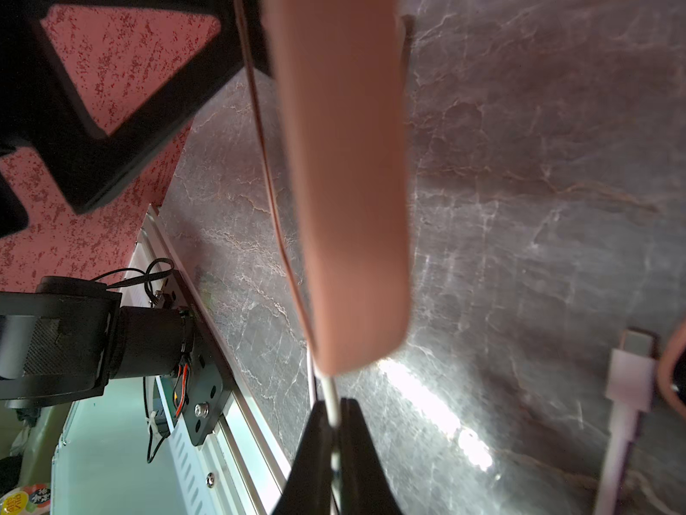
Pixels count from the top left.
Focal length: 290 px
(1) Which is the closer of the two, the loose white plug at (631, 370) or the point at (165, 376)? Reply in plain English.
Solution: Out of the loose white plug at (631, 370) and the point at (165, 376), closest to the camera is the loose white plug at (631, 370).
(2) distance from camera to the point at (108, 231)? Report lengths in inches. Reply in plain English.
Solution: In this image, the depth of the point at (108, 231) is roughly 19.1 inches.
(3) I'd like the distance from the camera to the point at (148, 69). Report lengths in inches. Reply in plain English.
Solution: Along the camera's viewing axis, the point at (148, 69) is 17.1 inches out.
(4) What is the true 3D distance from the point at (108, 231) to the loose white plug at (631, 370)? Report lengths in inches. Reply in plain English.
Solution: The vector from the point at (108, 231) to the loose white plug at (631, 370) has a length of 25.3 inches.
